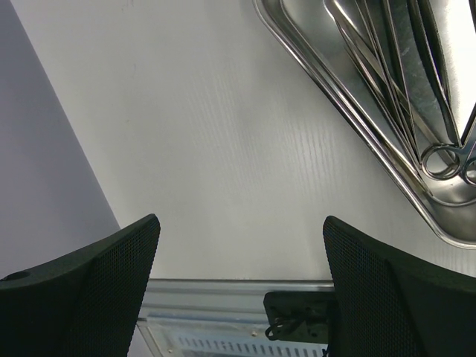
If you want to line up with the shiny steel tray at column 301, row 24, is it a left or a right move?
right
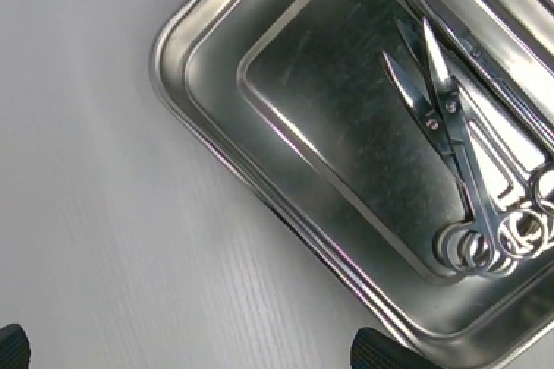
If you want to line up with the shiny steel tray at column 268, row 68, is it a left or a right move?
right
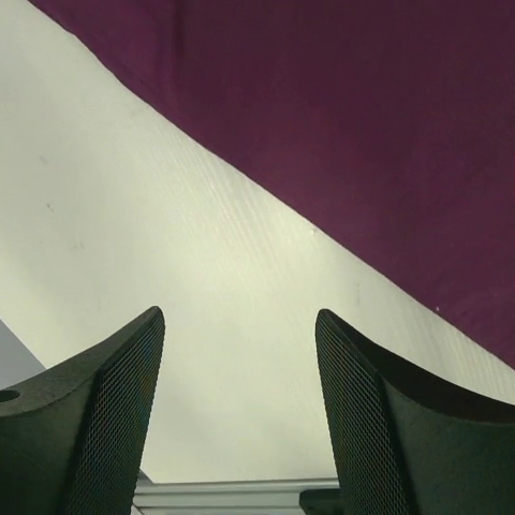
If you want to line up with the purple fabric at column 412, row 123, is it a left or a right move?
right
